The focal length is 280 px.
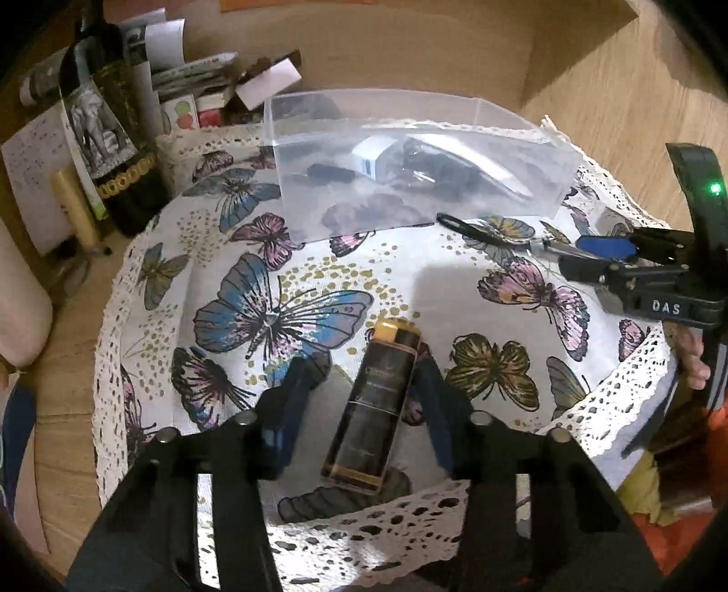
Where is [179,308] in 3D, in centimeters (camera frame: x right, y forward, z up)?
(-10.6, 13.6, -0.8)

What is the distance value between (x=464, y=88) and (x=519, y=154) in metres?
0.321

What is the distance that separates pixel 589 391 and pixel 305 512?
15.7 cm

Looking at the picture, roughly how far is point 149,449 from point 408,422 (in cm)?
9.9

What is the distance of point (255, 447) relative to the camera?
0.069 m

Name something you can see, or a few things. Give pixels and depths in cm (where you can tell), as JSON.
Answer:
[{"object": "white adapter", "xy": [371, 157], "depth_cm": 14.3}, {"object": "wine bottle", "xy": [114, 137]}, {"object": "gold cap", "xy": [385, 330], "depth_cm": 13.0}, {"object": "clear plastic box", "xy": [410, 137]}]

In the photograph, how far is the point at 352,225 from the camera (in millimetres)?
179

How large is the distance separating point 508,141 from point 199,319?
0.730 ft

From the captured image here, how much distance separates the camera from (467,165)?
16.3 centimetres

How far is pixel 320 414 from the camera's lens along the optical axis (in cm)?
11.1

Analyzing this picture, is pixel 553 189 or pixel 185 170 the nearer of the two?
pixel 553 189

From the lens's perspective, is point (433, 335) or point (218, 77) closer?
point (433, 335)

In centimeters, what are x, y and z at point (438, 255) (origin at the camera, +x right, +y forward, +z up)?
(4.8, 17.6, 2.5)

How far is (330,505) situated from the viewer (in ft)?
0.276

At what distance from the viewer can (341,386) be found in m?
0.120

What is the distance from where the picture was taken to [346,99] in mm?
236

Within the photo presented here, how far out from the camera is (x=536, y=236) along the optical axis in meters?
0.200

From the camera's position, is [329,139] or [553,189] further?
[553,189]
